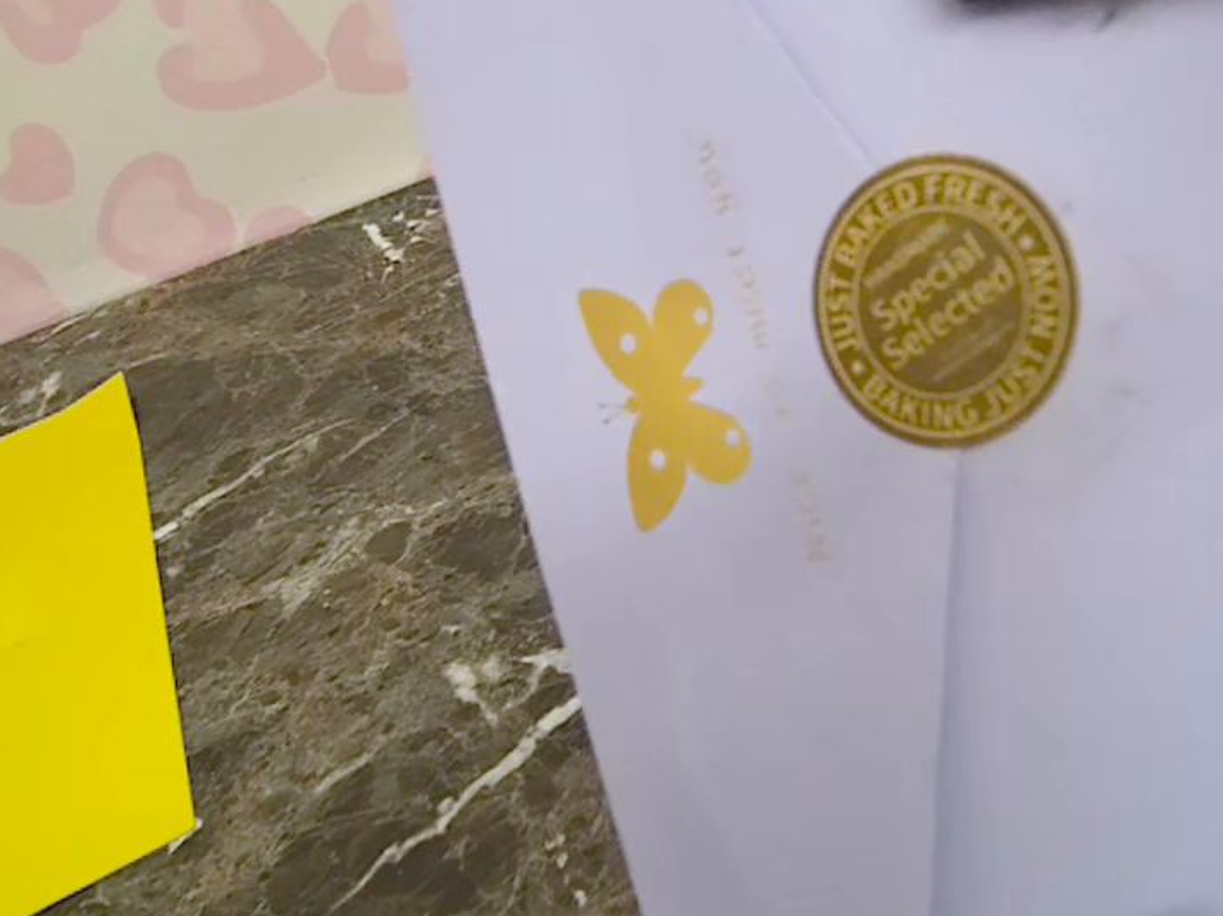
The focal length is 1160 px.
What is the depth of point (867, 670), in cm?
11.1
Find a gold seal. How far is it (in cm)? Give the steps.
Location: (944, 278)
Edges: (815, 302), (1075, 302)
Size in the image = 1075 - 815 = 260 px
Actual size ≈ 2.5 cm
Depth = focal length · actual size / size in the image = 1160 · 2.5 / 260 = 11.2 cm
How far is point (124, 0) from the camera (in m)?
0.499
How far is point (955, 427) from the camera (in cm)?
10.7
